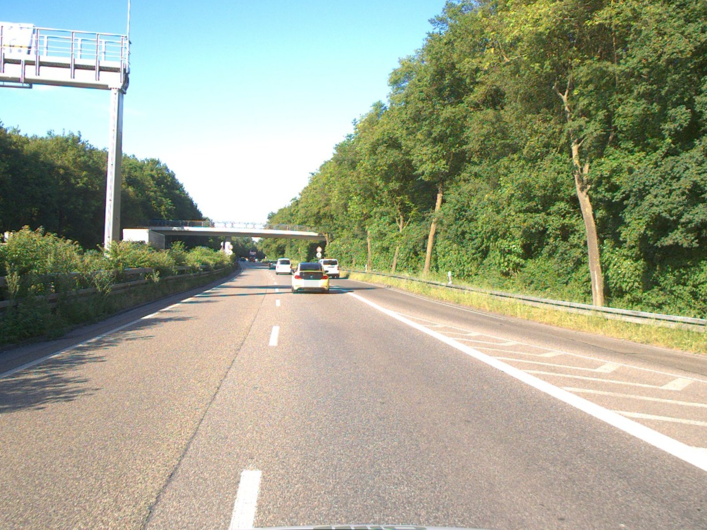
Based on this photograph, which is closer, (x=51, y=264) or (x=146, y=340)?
(x=146, y=340)

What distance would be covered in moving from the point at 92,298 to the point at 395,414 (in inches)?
512

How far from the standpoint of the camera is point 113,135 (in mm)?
26047

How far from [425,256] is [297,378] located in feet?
139

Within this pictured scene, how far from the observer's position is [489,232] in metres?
31.9

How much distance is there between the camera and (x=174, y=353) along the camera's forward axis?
1175 centimetres

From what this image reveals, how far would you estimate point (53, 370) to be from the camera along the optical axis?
32.1 ft

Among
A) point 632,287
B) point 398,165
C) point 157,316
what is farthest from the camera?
point 398,165

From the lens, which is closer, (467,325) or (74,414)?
(74,414)

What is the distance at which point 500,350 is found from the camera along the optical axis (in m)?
12.9

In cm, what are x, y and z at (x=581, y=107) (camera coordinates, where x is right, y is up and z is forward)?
(743, 489, 2347)

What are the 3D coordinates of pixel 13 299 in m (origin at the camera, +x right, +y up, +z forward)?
(-6.11, -0.59, 12.62)

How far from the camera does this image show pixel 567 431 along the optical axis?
21.6 feet

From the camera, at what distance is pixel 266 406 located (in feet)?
24.7

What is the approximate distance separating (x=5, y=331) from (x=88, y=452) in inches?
291

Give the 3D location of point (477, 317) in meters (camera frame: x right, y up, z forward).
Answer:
(3.86, -1.56, 22.44)

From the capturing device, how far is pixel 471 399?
8101 mm

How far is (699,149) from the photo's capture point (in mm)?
18990

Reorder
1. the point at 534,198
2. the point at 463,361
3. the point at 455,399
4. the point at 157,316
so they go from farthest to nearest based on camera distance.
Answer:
the point at 534,198, the point at 157,316, the point at 463,361, the point at 455,399

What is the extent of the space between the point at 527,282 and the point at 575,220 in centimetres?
375

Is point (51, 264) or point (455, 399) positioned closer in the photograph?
point (455, 399)

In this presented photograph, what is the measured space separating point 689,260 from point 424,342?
1036cm

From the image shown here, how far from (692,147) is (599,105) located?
3553 mm
